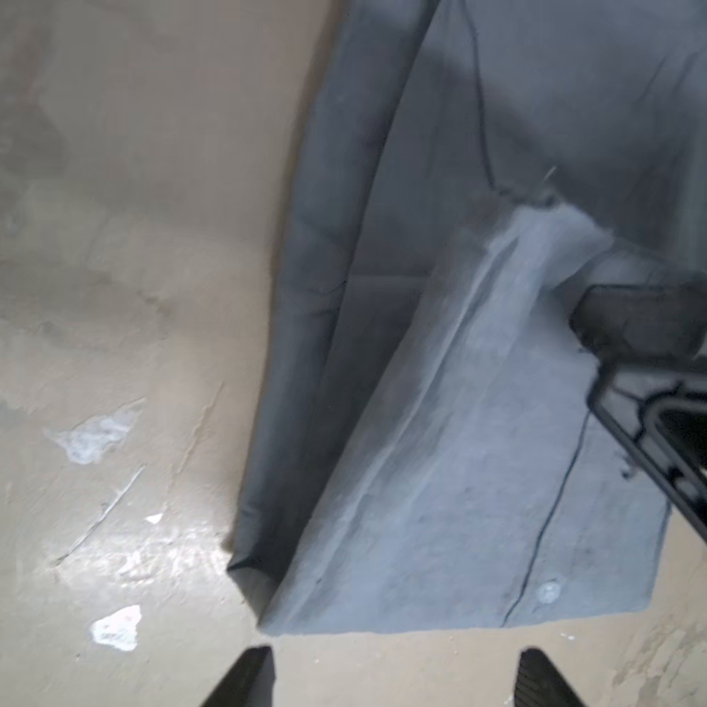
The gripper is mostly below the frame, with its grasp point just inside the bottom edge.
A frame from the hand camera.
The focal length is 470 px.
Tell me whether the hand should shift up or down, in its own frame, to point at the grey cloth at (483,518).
Down
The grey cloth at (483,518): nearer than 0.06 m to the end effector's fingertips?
No
